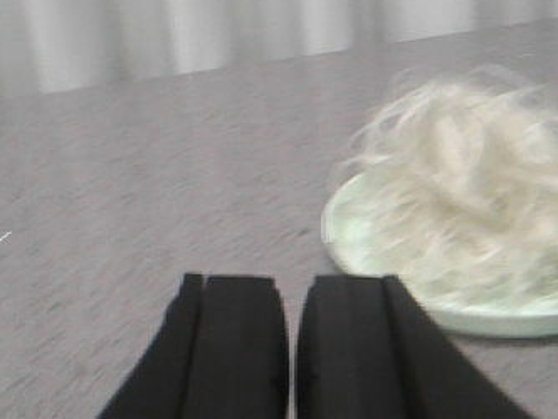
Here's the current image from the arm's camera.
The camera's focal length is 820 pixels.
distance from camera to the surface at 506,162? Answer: 39.9 centimeters
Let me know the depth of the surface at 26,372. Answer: 40.9 centimeters
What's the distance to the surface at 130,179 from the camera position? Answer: 59.3 centimeters
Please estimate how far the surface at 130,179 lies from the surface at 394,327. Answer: 50.6 centimeters
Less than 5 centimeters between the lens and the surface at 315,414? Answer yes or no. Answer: no
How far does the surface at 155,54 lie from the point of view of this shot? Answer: 79.2 centimeters
